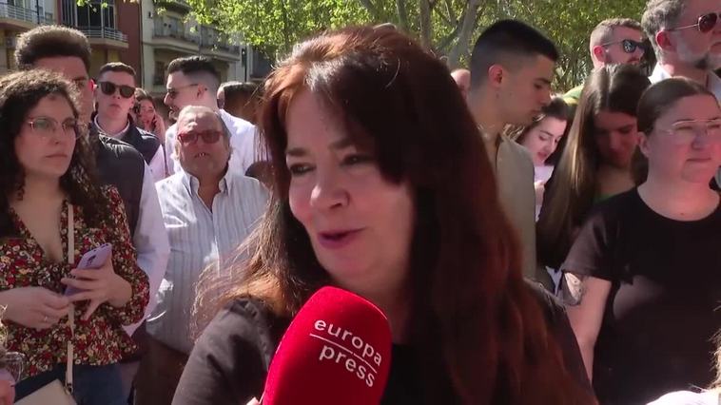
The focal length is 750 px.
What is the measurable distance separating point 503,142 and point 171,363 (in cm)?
189

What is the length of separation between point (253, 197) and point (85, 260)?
1159 millimetres

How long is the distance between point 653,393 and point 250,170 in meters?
2.53

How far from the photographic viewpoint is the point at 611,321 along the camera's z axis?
8.75 ft

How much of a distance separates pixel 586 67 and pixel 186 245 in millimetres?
26384

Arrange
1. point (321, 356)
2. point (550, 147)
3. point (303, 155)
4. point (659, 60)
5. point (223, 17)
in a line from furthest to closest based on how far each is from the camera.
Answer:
point (223, 17) → point (550, 147) → point (659, 60) → point (303, 155) → point (321, 356)

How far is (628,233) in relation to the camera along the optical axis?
2676mm

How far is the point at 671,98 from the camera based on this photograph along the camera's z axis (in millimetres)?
2789

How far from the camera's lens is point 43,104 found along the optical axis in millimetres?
2861

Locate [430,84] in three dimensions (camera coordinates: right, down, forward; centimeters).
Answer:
(15, -25, 155)

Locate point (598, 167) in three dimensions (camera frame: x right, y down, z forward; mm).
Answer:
(1065, -155, 3336)

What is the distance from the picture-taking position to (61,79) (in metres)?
2.96

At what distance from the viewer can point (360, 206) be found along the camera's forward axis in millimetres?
1460

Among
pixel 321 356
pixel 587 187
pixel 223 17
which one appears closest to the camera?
pixel 321 356

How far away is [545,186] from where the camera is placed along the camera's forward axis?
3.67 m

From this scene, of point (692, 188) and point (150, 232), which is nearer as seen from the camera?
point (692, 188)

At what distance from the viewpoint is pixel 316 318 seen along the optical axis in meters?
1.19

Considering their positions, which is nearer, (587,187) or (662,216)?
(662,216)

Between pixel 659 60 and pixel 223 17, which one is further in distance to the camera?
pixel 223 17

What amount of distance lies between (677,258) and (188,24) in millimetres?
52183

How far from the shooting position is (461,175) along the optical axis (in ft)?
5.25

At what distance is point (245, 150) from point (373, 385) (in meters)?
4.12

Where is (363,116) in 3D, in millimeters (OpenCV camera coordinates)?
(7, -170, 1473)
